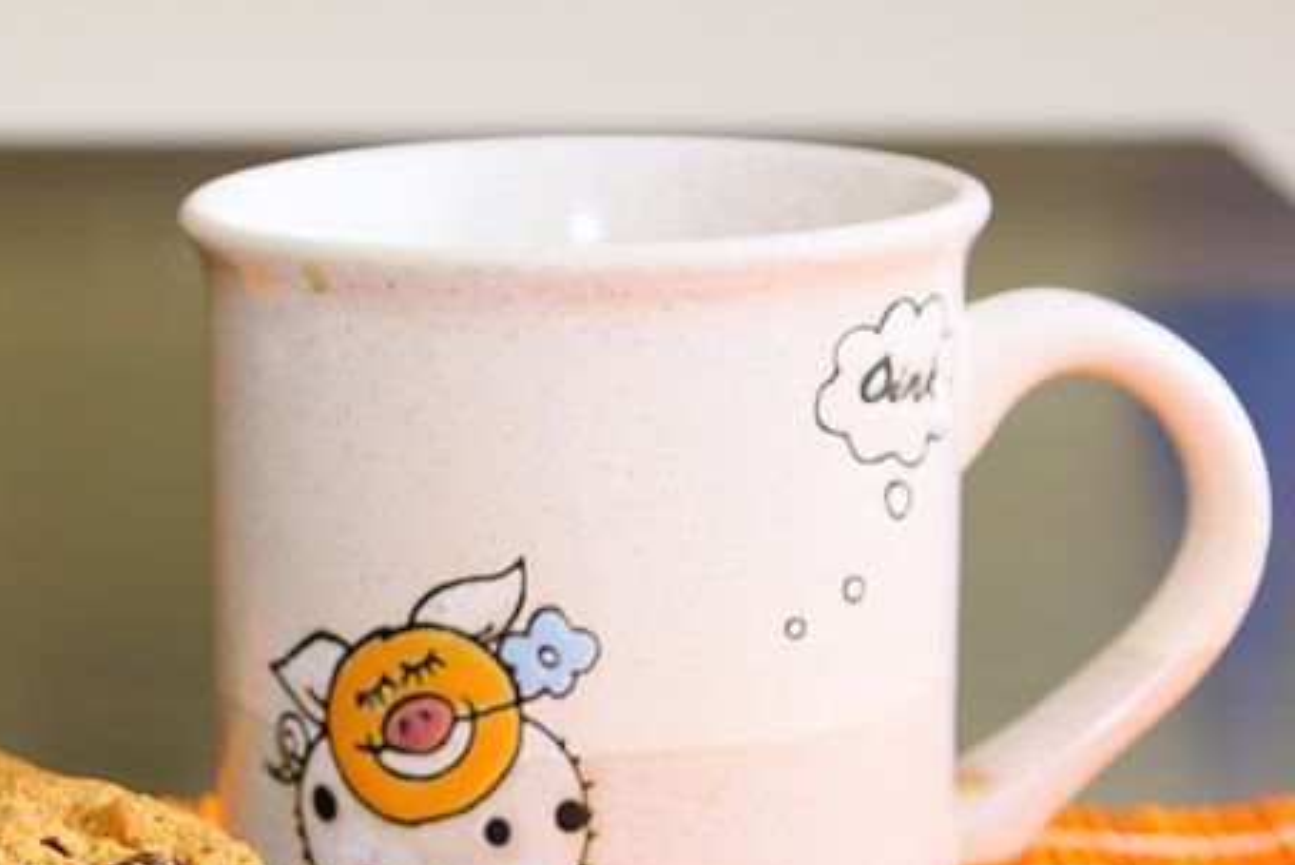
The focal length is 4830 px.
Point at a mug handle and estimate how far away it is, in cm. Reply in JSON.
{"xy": [1185, 589], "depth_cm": 52.4}
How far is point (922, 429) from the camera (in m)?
0.496
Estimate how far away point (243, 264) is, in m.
0.493
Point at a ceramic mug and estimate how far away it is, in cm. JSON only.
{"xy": [651, 609], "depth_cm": 48.9}
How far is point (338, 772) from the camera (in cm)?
50.3
